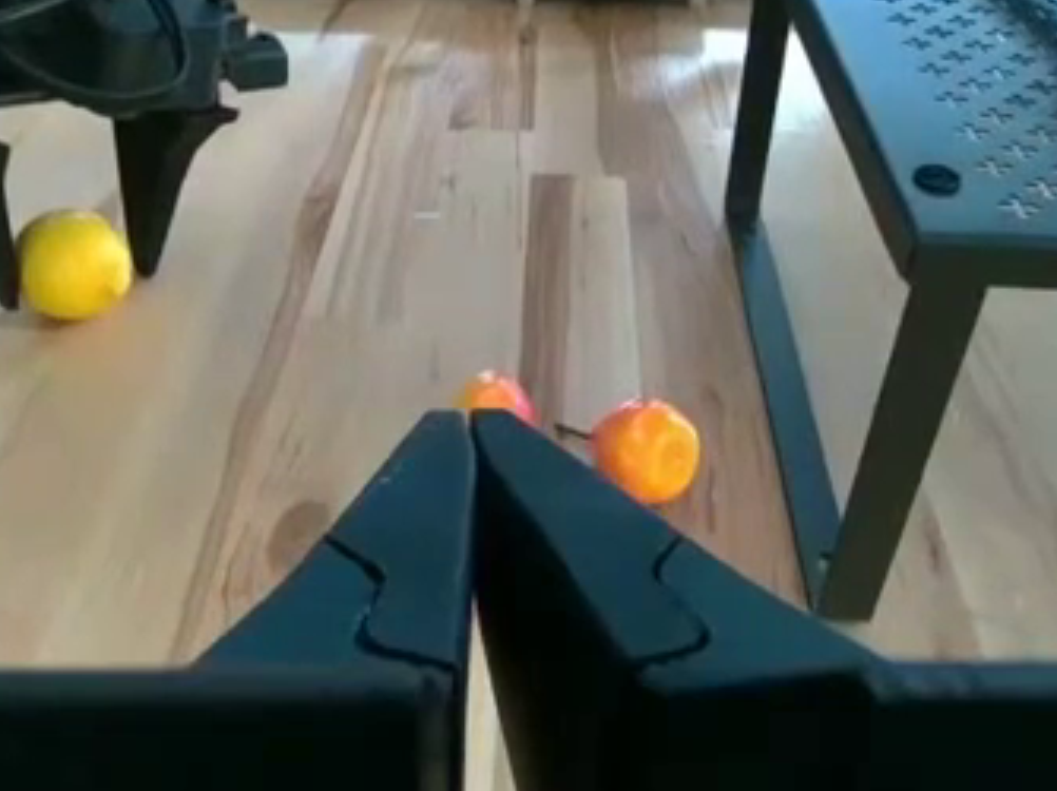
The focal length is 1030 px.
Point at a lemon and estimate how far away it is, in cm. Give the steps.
Location: (74, 264)
Edges: (72, 209), (79, 320)
Span in the image = √((79 - 72)² + (320 - 209)²) = 111 px
Physical span ≈ 4.3 cm
Distance from the camera = focal length × physical span / span in the image = 1030 × 4.3 / 111 = 39.9 cm
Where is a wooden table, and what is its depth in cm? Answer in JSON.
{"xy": [305, 336], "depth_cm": 39.9}
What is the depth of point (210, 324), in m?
0.409
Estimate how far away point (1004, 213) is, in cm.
21.3
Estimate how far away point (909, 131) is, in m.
0.242
